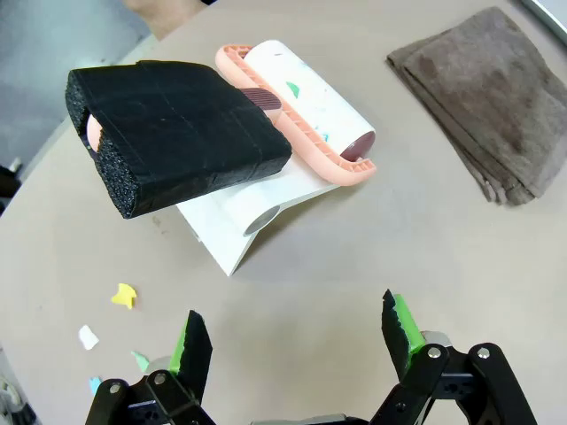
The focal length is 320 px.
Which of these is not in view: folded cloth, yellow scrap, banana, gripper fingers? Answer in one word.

Banana

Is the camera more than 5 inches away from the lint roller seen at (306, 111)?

yes

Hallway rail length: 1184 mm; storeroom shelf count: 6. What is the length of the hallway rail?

1184 mm

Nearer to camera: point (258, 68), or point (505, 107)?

point (258, 68)

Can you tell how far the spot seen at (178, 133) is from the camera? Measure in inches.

4.5

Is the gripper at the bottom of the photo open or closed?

The gripper is open.

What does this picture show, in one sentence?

A robot gripper faces a pale tabletop holding a roller with a pink frame and a black-wrapped handle, a folded brown cloth and a few small colourful scraps.

